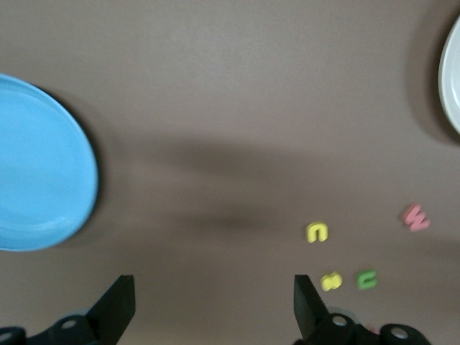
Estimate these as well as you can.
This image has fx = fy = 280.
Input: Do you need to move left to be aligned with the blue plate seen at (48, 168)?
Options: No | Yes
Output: Yes
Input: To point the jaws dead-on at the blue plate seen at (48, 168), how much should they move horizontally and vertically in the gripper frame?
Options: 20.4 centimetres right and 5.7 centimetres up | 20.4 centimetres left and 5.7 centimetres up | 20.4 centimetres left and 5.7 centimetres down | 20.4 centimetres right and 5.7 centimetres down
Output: 20.4 centimetres left and 5.7 centimetres up
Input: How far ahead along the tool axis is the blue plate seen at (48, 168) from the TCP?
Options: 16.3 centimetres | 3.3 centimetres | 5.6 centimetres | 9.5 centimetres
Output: 16.3 centimetres
